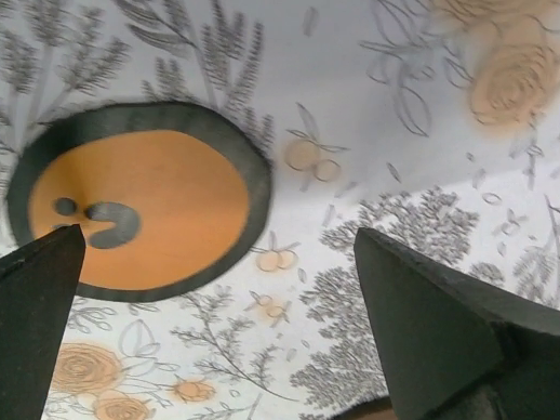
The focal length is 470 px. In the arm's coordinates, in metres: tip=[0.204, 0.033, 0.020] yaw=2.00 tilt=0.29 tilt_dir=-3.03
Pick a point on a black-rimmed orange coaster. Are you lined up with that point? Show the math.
Black-rimmed orange coaster: at (149, 172)
Going straight down, the gripper lands at: (214, 212)
Gap right in the picture ≈ -0.019 m
Gap up in the picture ≈ 0.018 m
Picture right, in the arm's axes = (cos(yaw), sin(yaw)) = (cos(2.00), sin(2.00)) = (-0.416, 0.909)
Picture up, in the arm's axes = (-sin(yaw), cos(yaw)) = (-0.909, -0.416)
Move = gap right × picture right + gap up × picture up = -0.019 × (-0.416, 0.909) + 0.018 × (-0.909, -0.416) = (-0.008, -0.025) m
New position = tip + move = (0.204, 0.033) + (-0.008, -0.025) = (0.196, 0.008) m
Length of the move = √((-0.008)² + (-0.025)²) = 0.026 m
Lined up (within 0.02 m)? 0.026 ≥ 0.02, so no
